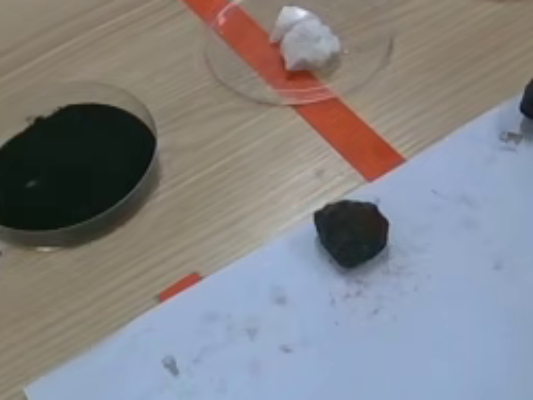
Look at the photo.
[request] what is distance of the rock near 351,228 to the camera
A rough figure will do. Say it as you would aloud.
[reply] Thirty-two centimetres
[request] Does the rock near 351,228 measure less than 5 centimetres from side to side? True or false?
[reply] True
